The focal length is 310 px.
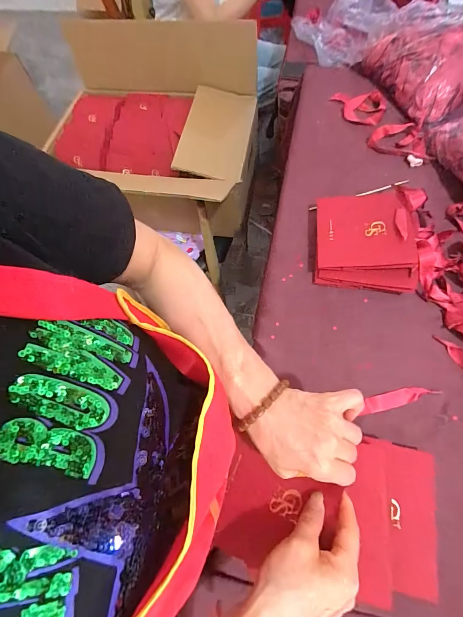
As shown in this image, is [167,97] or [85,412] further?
[167,97]

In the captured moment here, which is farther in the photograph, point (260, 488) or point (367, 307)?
point (367, 307)

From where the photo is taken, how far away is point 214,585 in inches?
13.86

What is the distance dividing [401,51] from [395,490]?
0.794 meters

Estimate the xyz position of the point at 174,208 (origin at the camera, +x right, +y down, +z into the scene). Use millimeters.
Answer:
(-145, -259, 817)

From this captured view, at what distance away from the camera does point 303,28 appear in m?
0.860

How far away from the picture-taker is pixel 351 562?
0.803 feet

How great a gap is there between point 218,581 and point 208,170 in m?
0.852

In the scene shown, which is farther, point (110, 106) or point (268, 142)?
point (268, 142)

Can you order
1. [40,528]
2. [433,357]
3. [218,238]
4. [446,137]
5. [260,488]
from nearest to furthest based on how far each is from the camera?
[40,528] → [260,488] → [433,357] → [446,137] → [218,238]

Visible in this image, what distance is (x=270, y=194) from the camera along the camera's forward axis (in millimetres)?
1607

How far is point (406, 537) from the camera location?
345mm

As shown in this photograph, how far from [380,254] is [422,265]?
6.0 cm

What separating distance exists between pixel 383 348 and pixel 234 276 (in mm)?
1186

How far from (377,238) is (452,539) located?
0.393 meters

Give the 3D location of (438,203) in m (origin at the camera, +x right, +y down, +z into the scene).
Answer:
(0.371, -0.188, 0.545)

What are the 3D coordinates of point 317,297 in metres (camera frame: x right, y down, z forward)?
(0.137, -0.018, 0.495)

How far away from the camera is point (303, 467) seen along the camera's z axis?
0.260 metres

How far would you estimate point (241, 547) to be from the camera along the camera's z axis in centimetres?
32.2

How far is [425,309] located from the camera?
469 millimetres

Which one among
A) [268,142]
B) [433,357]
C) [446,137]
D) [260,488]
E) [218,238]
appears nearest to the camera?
[260,488]

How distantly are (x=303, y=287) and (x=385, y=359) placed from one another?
0.525ft

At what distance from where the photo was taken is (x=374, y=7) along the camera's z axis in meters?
0.832
